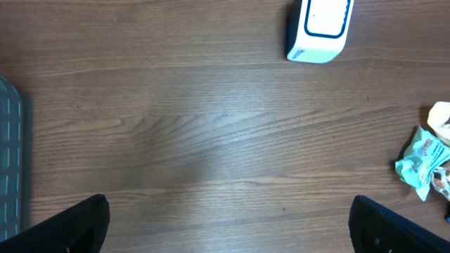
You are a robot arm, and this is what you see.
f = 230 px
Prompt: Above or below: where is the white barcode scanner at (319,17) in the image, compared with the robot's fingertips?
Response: Above.

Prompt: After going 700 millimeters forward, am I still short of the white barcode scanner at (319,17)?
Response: No.

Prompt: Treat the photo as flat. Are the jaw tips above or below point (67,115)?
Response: Below.

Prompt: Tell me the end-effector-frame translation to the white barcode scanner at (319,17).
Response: Right: 154 millimeters; up: 70 millimeters; forward: 347 millimeters.

